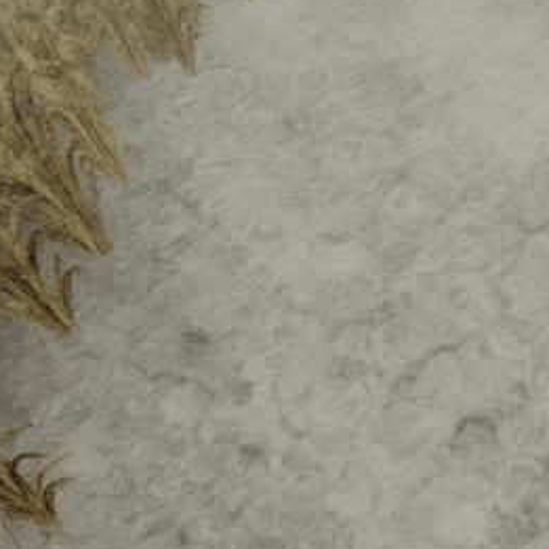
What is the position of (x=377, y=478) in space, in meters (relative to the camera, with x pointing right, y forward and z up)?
(0.69, 4.27, -1.34)

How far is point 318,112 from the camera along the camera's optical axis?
24.0 ft

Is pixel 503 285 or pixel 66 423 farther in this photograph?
pixel 66 423

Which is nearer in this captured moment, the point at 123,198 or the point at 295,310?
the point at 295,310

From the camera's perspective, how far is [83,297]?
641 centimetres

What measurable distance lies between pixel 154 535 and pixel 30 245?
7.77ft

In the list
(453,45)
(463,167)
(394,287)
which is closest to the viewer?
(394,287)

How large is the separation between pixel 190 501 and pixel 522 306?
2.75 metres

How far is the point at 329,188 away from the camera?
6.44m

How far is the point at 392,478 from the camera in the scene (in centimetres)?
424

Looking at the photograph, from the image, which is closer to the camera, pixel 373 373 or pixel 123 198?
pixel 373 373

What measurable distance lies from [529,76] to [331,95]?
2.11 meters

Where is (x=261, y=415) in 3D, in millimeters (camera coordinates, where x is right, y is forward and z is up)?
(-56, 4921, -1027)

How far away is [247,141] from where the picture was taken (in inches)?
289

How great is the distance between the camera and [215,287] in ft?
19.6

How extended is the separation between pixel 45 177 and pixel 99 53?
4.21 m

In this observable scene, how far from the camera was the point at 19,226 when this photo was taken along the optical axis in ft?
24.4

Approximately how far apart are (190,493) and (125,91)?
5.60 meters

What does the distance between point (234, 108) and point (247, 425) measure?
4.13 metres

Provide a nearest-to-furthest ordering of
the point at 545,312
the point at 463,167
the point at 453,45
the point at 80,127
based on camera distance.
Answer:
the point at 545,312 < the point at 463,167 < the point at 80,127 < the point at 453,45

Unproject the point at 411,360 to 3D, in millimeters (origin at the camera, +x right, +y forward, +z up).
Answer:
(1021, 4816, -637)

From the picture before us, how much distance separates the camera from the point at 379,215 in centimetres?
598

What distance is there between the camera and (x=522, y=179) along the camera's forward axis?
5718 millimetres
